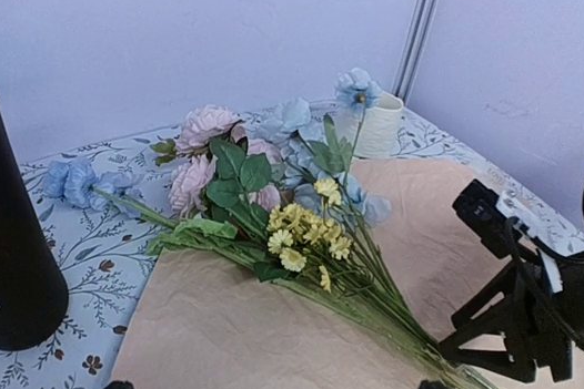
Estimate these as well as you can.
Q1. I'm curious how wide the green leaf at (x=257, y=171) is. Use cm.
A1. 3.2 cm

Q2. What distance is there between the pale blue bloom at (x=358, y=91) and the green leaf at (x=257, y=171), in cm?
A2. 18.0 cm

